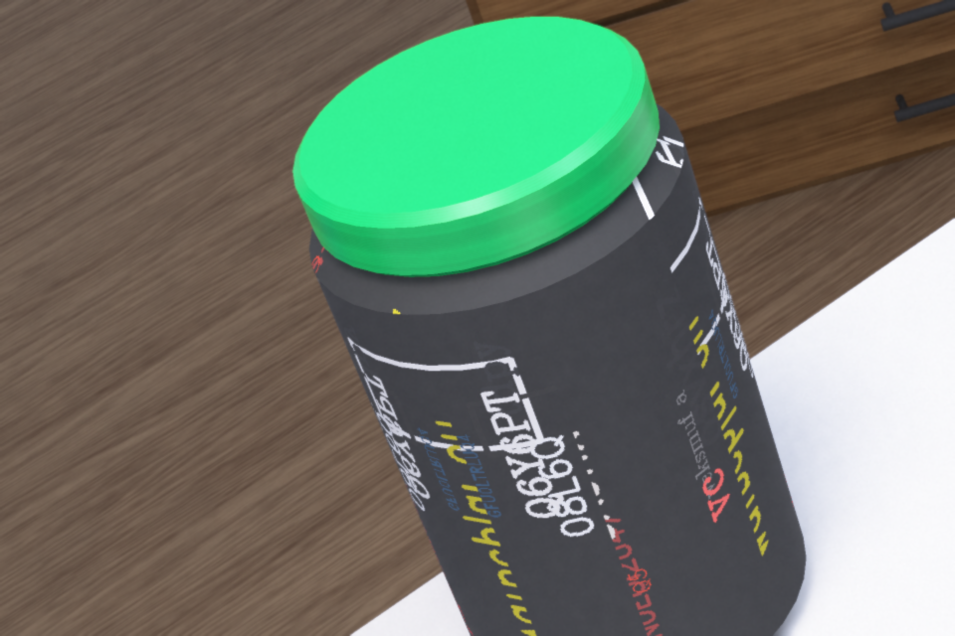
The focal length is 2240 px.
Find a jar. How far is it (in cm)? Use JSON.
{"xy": [551, 337], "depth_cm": 42.2}
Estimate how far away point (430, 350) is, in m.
0.43
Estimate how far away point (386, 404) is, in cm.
45.0
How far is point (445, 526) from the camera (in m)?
0.46
